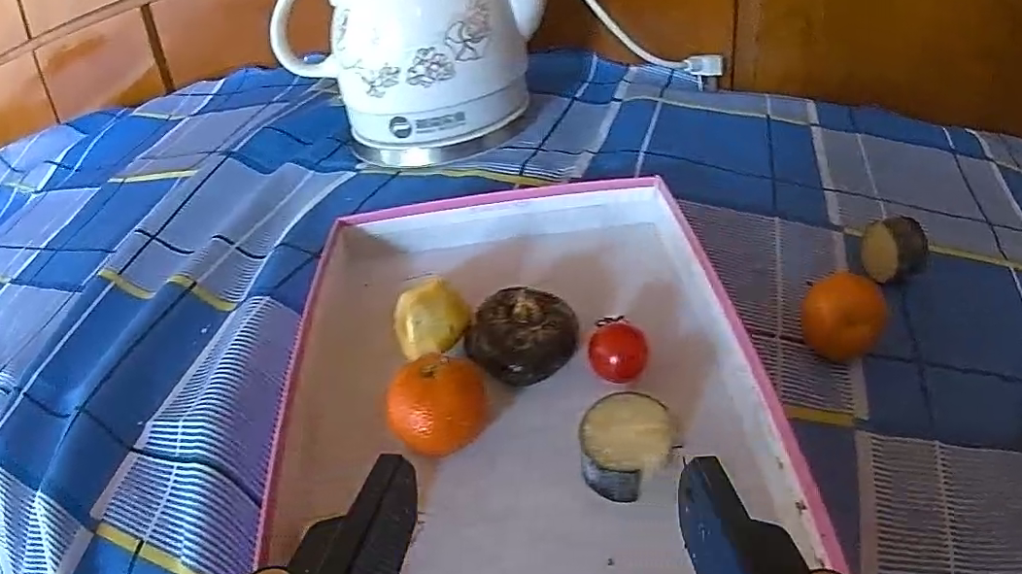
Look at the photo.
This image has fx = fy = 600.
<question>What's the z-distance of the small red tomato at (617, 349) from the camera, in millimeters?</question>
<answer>247 mm.</answer>
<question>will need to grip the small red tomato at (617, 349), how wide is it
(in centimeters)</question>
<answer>2.7 cm.</answer>
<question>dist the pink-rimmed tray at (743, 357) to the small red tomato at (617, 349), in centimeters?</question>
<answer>5.2 cm.</answer>
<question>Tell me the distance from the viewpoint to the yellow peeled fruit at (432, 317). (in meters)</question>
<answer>0.259 m.</answer>
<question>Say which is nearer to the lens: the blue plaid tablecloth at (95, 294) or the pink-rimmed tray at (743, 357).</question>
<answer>The pink-rimmed tray.</answer>
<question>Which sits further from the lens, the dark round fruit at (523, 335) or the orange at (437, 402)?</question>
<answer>The dark round fruit.</answer>
